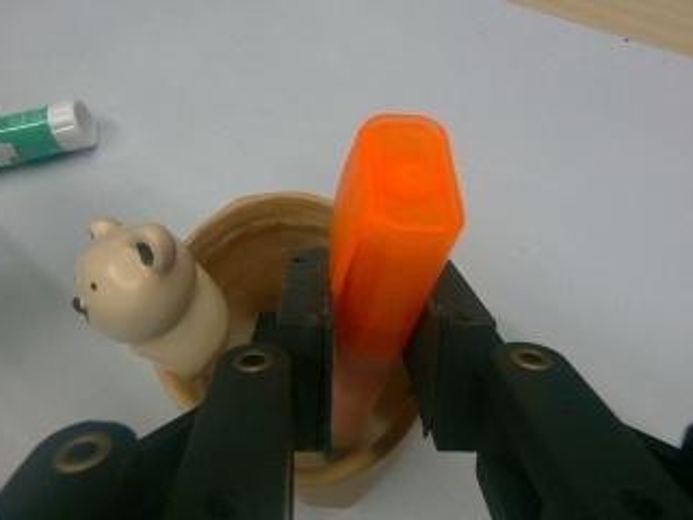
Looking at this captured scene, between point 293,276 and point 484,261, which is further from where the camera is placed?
point 484,261

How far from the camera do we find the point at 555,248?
200mm

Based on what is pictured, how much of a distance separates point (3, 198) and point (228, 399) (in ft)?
0.821

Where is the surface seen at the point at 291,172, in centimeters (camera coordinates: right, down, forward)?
(-2.7, -4.3, 23.2)

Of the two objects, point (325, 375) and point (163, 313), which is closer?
point (325, 375)

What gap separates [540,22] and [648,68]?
63mm

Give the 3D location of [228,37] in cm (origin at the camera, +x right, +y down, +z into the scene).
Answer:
(-7.4, -13.9, 29.0)

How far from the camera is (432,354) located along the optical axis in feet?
0.260

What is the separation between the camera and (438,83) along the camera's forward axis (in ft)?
0.833

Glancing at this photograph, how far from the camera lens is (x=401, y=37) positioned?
0.275 metres

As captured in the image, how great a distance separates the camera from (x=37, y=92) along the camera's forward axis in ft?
0.924

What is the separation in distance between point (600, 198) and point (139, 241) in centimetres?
19.5

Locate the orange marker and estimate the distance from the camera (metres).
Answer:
(393, 232), 0.068 metres

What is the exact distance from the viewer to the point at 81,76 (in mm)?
285

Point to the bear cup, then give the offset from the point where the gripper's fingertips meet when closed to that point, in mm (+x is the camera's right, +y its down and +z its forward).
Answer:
(239, 232), offset (-34, -14, 20)

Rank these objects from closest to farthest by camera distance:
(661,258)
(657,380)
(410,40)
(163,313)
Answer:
(163,313), (657,380), (661,258), (410,40)

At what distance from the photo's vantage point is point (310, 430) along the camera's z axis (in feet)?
0.258

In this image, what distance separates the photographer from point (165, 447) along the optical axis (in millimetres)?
62

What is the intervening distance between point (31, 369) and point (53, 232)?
70 millimetres
